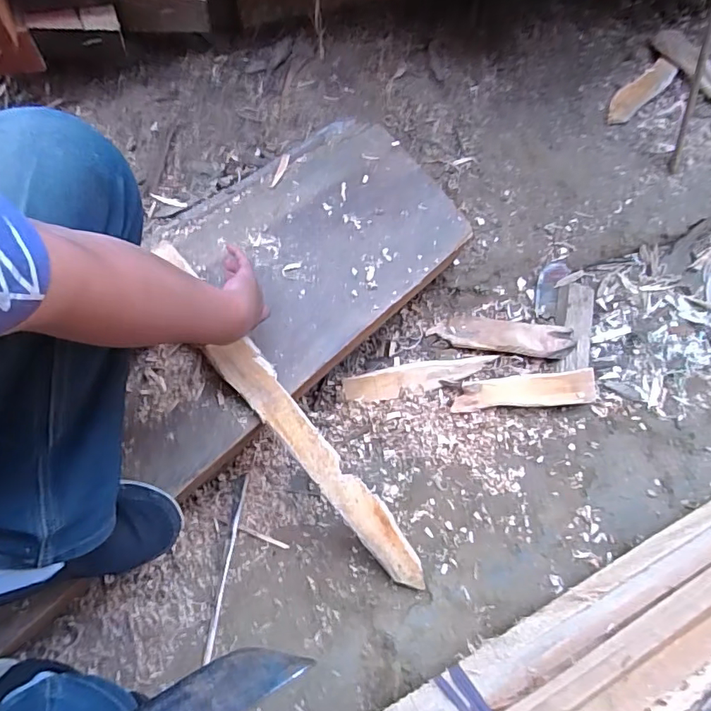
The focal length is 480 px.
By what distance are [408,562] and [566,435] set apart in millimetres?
373

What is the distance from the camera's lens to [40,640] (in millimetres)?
688

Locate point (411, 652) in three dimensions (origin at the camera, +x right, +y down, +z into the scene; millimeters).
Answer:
(78, 415, 676)

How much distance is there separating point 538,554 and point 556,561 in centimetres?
2.8

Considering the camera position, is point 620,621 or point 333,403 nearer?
point 620,621

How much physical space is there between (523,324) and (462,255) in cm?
17.1

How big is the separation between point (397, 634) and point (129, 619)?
1.266ft

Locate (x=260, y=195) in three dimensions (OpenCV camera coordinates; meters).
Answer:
(-0.144, -0.243, 0.733)

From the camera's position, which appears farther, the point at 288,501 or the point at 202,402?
the point at 288,501

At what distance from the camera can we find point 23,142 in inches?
13.10

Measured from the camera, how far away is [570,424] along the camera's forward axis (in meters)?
0.88

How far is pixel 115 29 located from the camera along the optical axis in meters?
0.70

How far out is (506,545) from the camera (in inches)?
29.90

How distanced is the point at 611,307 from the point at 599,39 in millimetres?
554

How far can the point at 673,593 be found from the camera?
0.58 metres

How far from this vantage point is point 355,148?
765 mm

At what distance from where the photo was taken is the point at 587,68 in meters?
0.97

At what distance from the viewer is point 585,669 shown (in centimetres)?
53.2

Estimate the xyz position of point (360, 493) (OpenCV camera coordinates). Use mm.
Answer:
(6, 195, 685)

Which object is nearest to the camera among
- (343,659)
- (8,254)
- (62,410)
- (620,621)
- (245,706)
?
(8,254)

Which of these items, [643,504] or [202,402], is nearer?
[202,402]

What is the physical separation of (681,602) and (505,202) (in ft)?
2.19

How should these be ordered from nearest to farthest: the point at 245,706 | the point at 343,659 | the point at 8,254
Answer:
1. the point at 8,254
2. the point at 245,706
3. the point at 343,659
